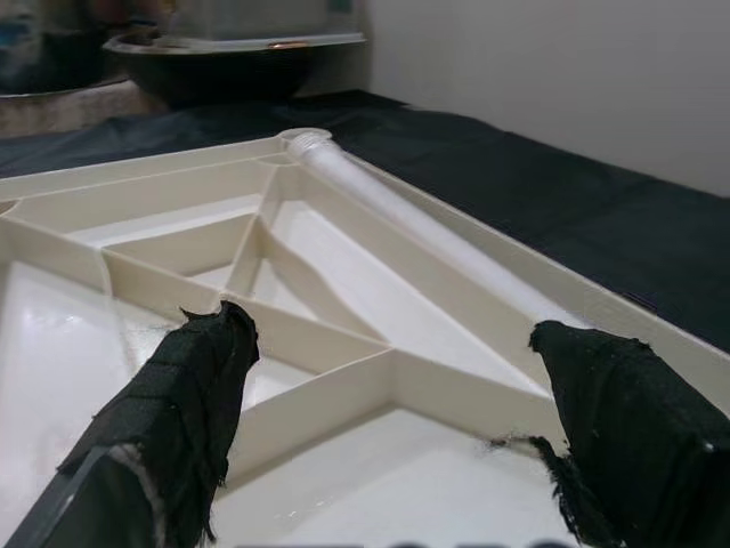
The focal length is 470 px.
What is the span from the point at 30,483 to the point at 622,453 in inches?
8.50

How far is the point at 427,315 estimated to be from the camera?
0.286 m

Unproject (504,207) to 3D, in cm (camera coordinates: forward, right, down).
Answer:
(43.9, 12.9, -6.5)

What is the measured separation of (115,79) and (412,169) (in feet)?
2.633

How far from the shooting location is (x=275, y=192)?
1.346 ft

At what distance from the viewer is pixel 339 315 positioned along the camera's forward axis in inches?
10.80

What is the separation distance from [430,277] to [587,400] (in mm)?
212

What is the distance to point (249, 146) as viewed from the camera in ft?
1.556

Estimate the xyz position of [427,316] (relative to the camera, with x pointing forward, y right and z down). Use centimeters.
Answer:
(28.5, 3.6, 2.5)

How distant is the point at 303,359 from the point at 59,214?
0.263 metres

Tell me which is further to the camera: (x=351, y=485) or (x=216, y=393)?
(x=351, y=485)

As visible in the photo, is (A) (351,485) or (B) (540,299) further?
(B) (540,299)

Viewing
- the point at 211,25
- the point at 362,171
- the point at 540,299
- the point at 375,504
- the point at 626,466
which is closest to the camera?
the point at 626,466

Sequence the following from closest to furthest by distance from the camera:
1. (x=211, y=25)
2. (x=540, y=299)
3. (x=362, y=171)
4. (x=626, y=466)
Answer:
(x=626, y=466)
(x=540, y=299)
(x=362, y=171)
(x=211, y=25)

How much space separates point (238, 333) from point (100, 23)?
44.98 inches

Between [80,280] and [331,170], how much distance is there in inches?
8.03

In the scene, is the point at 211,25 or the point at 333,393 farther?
the point at 211,25

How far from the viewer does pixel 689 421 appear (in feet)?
0.211

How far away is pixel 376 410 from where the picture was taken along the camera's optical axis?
0.747 feet

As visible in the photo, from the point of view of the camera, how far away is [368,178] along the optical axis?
1.249 feet

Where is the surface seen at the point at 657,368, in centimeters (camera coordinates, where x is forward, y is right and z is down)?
(7.5, 4.7, 1.5)

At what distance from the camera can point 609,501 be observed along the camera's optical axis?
0.077 metres

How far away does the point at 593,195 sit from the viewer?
468 millimetres
